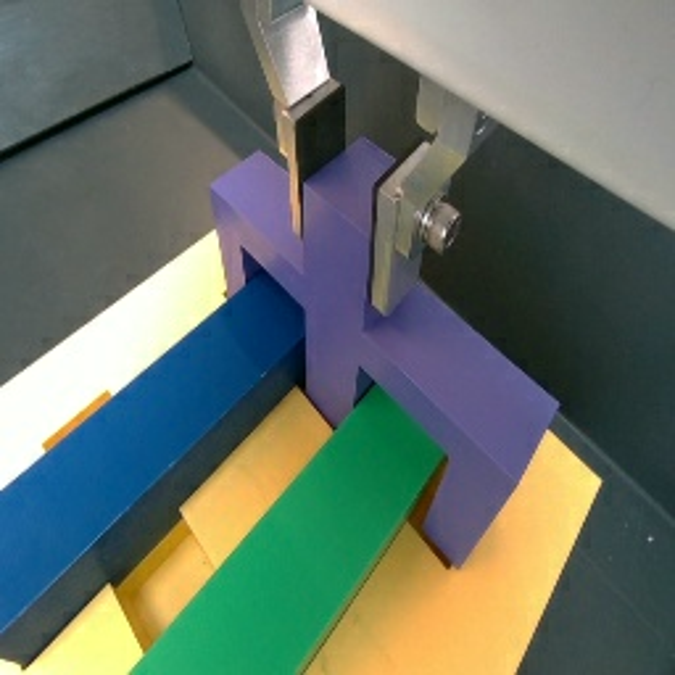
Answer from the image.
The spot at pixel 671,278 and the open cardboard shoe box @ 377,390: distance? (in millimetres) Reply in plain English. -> The camera can't see the open cardboard shoe box from here.
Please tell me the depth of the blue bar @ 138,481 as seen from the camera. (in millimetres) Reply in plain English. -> It's roughly 156 millimetres from the lens.
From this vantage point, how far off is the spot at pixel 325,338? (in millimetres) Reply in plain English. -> The depth is 176 millimetres.
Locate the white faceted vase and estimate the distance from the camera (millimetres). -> I can't tell, because I don't see any white faceted vase.
